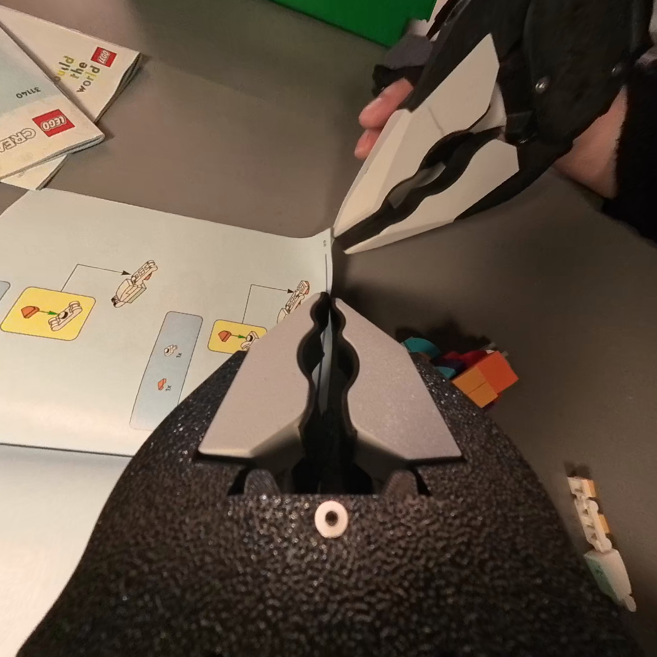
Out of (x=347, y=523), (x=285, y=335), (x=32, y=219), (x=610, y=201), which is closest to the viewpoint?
(x=347, y=523)

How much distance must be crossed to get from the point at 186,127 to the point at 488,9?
0.570ft

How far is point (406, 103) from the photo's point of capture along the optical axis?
12.4 centimetres

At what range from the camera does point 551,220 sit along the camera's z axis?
0.220 meters

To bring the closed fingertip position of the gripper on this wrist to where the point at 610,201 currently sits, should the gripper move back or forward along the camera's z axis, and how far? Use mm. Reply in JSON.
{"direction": "forward", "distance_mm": 84}

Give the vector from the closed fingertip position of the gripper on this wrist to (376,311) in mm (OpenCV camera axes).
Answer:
(28, 5, 12)

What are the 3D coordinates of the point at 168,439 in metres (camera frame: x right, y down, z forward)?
(-0.039, 0.027, 0.067)

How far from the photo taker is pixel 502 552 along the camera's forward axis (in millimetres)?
46

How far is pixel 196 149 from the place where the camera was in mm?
178

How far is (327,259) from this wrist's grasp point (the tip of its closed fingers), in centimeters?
2.8

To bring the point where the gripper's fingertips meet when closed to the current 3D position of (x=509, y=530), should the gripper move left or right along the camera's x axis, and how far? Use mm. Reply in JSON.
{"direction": "right", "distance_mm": 34}

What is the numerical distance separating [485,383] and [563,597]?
0.093 meters

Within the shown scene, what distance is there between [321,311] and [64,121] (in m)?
0.191

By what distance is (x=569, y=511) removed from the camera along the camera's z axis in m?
0.145

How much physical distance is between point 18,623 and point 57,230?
0.155 metres

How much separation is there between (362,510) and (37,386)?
0.451 ft

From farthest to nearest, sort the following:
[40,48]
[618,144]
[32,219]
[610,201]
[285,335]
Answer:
[610,201] > [618,144] > [40,48] > [32,219] > [285,335]

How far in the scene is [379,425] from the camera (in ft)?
0.234

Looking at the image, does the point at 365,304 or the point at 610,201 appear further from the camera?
the point at 610,201

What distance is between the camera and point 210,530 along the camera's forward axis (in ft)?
0.157

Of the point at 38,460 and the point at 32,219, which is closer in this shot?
the point at 38,460

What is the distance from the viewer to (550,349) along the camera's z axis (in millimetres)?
178

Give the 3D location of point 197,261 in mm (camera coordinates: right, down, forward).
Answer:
(-70, -36, 147)

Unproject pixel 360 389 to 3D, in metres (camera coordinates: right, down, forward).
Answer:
(0.009, 0.018, 0.081)

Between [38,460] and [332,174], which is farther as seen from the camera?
[332,174]

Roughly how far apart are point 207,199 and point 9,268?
98 mm

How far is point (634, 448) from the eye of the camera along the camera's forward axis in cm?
16.5
